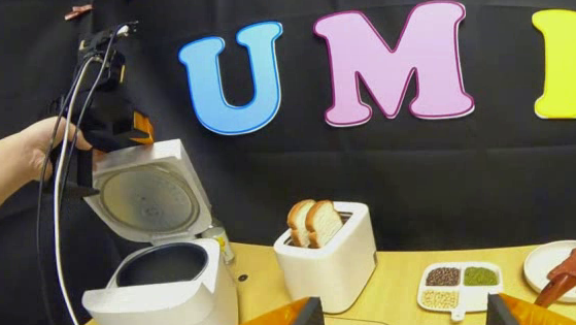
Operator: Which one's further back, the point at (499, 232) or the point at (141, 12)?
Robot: point at (141, 12)
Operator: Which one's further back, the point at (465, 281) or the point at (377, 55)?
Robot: point at (377, 55)
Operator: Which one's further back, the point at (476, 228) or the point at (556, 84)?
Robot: point at (476, 228)
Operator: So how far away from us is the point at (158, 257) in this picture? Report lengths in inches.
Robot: 25.7
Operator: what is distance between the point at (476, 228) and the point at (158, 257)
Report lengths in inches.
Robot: 30.6
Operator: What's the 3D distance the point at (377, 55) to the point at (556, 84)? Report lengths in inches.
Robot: 17.8
